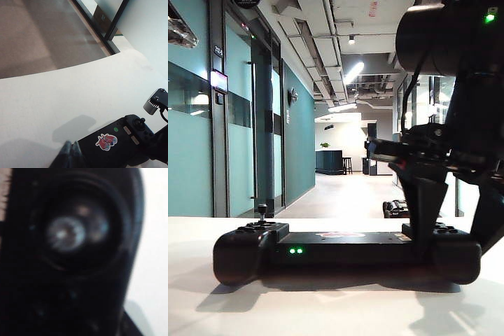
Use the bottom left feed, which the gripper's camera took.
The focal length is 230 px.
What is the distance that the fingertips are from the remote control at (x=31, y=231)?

4.2 cm.

